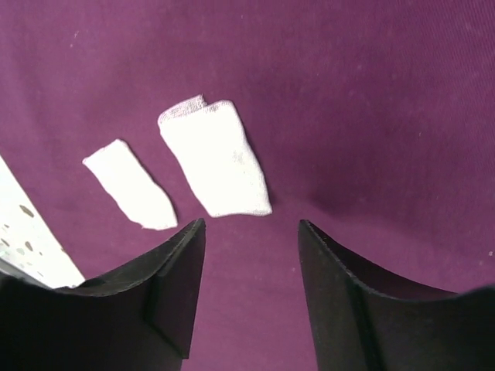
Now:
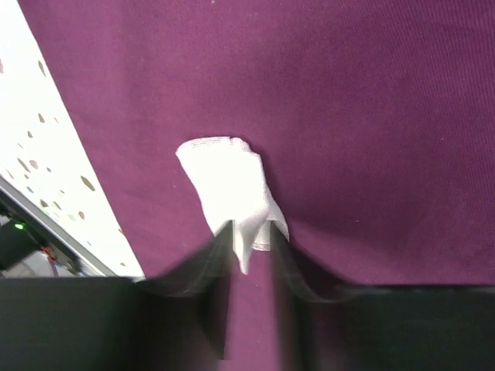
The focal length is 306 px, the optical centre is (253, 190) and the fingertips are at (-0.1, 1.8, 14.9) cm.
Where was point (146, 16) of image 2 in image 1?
[33, 61]
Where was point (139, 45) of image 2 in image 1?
[33, 82]
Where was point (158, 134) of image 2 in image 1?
[66, 148]
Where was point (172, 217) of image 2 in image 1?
[97, 221]
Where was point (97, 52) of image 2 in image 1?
[5, 92]
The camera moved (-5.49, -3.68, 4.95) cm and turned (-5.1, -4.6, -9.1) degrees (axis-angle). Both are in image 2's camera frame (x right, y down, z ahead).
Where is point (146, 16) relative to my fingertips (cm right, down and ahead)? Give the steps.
In image 1: (33, 61)
Lens distortion: small
With the camera's turn undone = (33, 61) rotated by (5.1, 4.6, 9.1) degrees = (84, 3)
Shift in x = 84 − 146 = -62 px
Pixels from centre = 84 − 253 = -169 px
Depth = (focal length × move right − pixels from centre × move ahead) ÷ shift = (306 × (-5.49) − (-169) × 4.95) ÷ (-62) = (-1679.94 − (-836.55)) ÷ (-62) = -843.39 ÷ (-62) = 13.6 cm
Right of the camera ≈ -4.8 cm
Down from the camera ≈ -7.9 cm
Offset = (right, down, depth) − fingertips = (-4.8, -7.9, 13.6) − (-0.1, 1.8, 14.9) = (-4.7, -9.7, -1.3) cm
Would the fingertips close on that exact spot? no
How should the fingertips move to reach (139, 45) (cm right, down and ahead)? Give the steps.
In image 1: (33, 82)
Lens distortion: small
With the camera's turn undone = (33, 82) rotated by (5.1, 4.6, 9.1) degrees = (82, 25)
Shift in x = 82 − 139 = -57 px
Pixels from centre = 82 − 253 = -171 px
Depth = (focal length × move right − pixels from centre × move ahead) ÷ shift = (306 × (-5.49) − (-171) × 4.95) ÷ (-57) = (-1679.94 − (-846.45)) ÷ (-57) = -833.49 ÷ (-57) = 14.6 cm
Right of the camera = (x − centre x) × depth ÷ focal length = (139 − 253) × 14.6 ÷ 306 = -5.4 cm
Down from the camera = (y − centre y) × depth ÷ focal length = (45 − 190) × 14.6 ÷ 306 = -6.9 cm
Offset = (right, down, depth) − fingertips = (-5.4, -6.9, 14.6) − (-0.1, 1.8, 14.9) = (-5.3, -8.7, -0.3) cm
Would the fingertips close on that exact spot? no
